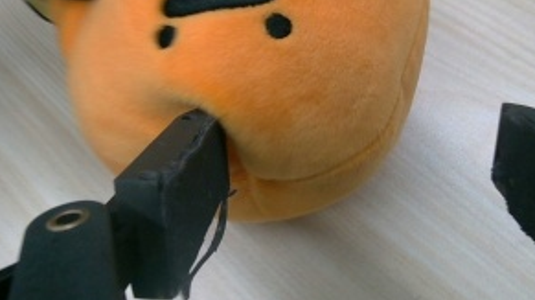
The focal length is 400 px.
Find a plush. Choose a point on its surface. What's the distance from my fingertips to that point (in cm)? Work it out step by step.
Where the fingertips would meet: at (357, 132), depth ≈ 11.2 cm
Plush: at (252, 21), depth ≈ 10.4 cm
Ahead = object depth − fingertip depth = 10.4 − 11.2 = -0.8 cm
Right of the fingertips ≈ -2.8 cm
Down from the fingertips ≈ -2.9 cm
Straight-line distance = √(ahead² + right² + down²) = √((-0.8)² + (-2.8)² + (-2.9)²) = 4.1 cm
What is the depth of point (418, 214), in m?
0.167
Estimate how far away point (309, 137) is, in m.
0.112
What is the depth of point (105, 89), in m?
0.112
